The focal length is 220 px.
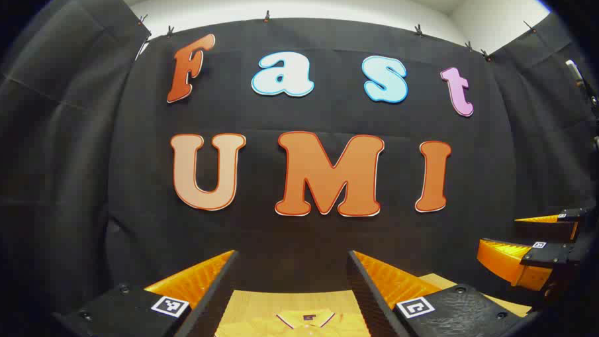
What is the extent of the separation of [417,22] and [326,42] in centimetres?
79.2

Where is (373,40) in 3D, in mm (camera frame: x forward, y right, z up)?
(811, 369, 701)

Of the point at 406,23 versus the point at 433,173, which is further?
the point at 406,23

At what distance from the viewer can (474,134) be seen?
0.809 metres

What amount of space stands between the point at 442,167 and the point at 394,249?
445 millimetres

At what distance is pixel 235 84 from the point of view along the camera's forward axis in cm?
79.5

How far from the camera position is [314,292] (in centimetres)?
75.7

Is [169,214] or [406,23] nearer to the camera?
[169,214]

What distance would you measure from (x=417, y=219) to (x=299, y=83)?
80.0cm

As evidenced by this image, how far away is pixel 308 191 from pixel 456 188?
27.31 inches

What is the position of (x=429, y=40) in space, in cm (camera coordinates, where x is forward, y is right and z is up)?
(82.9, 76.1, 82.0)

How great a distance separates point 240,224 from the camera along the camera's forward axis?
75.1 centimetres

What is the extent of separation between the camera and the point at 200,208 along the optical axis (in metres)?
0.749

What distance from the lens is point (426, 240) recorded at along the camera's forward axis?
76.3 centimetres

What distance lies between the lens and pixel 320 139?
0.763 m

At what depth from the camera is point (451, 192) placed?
2.558 feet

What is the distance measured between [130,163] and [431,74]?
1521 mm

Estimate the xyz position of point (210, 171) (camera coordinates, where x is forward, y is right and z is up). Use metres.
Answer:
(0.759, -0.338, -0.016)

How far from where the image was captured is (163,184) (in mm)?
748

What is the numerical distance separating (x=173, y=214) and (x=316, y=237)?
58.5 centimetres
